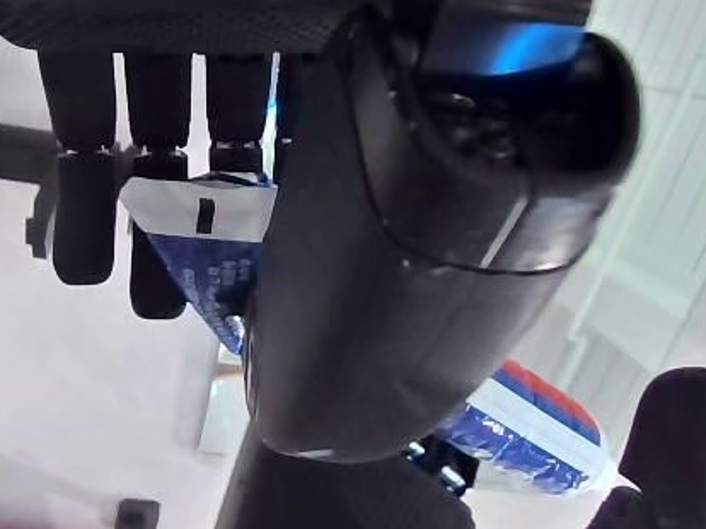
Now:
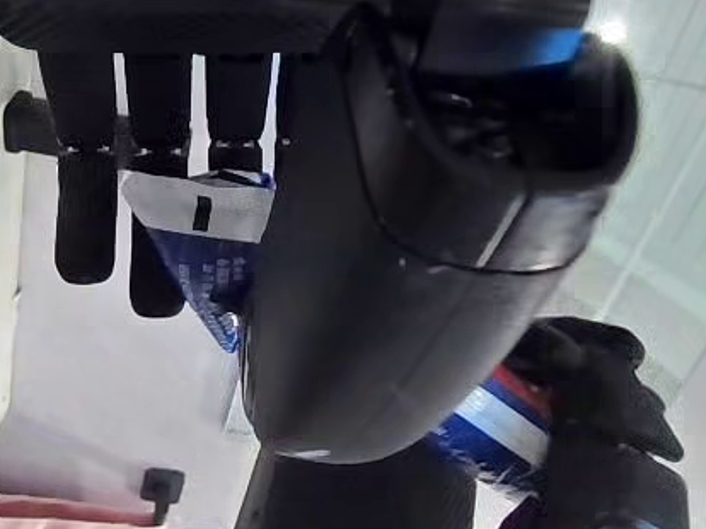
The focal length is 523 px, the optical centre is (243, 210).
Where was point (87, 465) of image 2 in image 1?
[58, 500]
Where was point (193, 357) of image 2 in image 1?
[165, 383]
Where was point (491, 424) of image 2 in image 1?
hidden
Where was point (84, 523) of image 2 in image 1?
out of view
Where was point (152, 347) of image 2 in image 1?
[119, 371]
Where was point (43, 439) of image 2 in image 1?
[9, 475]
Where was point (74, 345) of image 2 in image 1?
[37, 374]
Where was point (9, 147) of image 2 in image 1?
out of view
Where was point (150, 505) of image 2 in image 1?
out of view
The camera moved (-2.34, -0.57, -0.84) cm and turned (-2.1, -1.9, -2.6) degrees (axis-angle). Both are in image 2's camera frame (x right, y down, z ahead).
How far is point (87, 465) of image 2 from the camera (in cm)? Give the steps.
Same point in image 1: (58, 500)
Lens distortion: small
With the camera's turn undone = (58, 500) rotated by (2.1, 1.9, 2.6) degrees = (68, 464)
Disparity in x = 68 − 87 = -19 px
Pixels from centre = 68 − 243 = -175 px
Depth = (focal length × move right − pixels from centre × move ahead) / disparity = (523 × (-2.34) − (-175) × (-0.84)) / (-19) = (-1223.82 − 147) / (-19) = -1370.82 / (-19) = 72.1 cm
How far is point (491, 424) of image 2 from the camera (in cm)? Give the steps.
Same point in image 1: hidden, so can't triangulate
Estimated depth ≈ 13.2 cm
